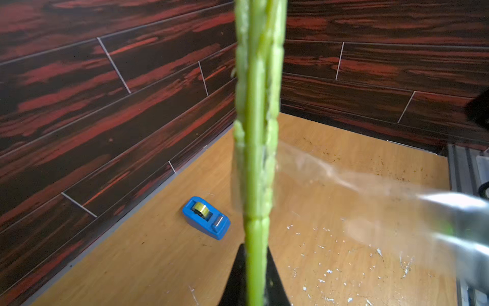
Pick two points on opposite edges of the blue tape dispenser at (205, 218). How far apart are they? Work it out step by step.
Physical size ≈ 12.1 cm
Endpoints: (186, 204), (225, 233)
Size in the image = √((225 - 186)² + (233 - 204)²) = 49 px
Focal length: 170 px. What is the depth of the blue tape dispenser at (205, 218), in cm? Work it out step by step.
Depth = focal length · physical size / size in the image = 170 · 12.1 / 49 = 42.0 cm
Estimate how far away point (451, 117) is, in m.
0.477
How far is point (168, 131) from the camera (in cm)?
51.9
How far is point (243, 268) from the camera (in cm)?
7.1
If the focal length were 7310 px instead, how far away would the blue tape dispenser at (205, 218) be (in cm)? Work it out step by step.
Depth = focal length · physical size / size in the image = 7310 · 12.1 / 49 = 1805.1 cm
